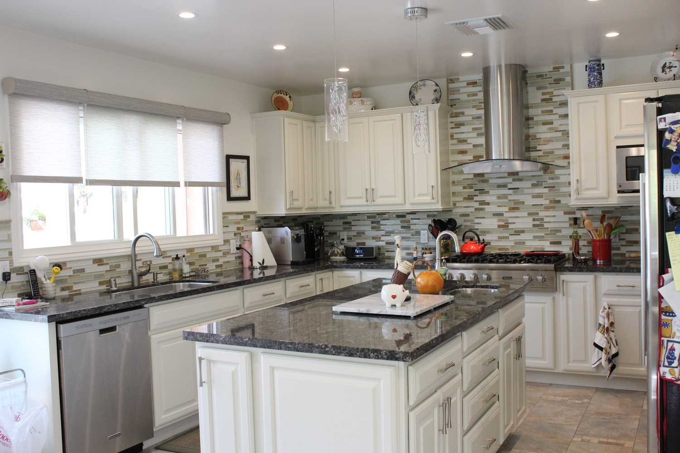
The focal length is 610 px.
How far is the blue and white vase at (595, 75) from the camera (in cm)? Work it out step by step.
Endpoints: (594, 58), (595, 88)
True span ≈ 23.7 cm
Span in pixels = √((595 - 594)² + (88 - 58)²) = 30 px
Depth = focal length · true span / span in pixels = 610 · 23.7 / 30 = 481.9 cm
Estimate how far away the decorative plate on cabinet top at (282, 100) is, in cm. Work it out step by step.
Endpoints: (271, 101), (293, 101)
True span ≈ 20.2 cm
Span in pixels = 293 - 271 = 22 px
Depth = focal length · true span / span in pixels = 610 · 20.2 / 22 = 560.1 cm
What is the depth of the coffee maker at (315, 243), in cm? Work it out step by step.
Endpoints: (314, 221), (314, 261)
True span ≈ 36.8 cm
Span in pixels = 261 - 221 = 40 px
Depth = focal length · true span / span in pixels = 610 · 36.8 / 40 = 561.2 cm
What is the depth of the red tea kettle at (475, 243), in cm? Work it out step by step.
Endpoints: (460, 245), (486, 245)
True span ≈ 21.6 cm
Span in pixels = 486 - 460 = 26 px
Depth = focal length · true span / span in pixels = 610 · 21.6 / 26 = 506.8 cm
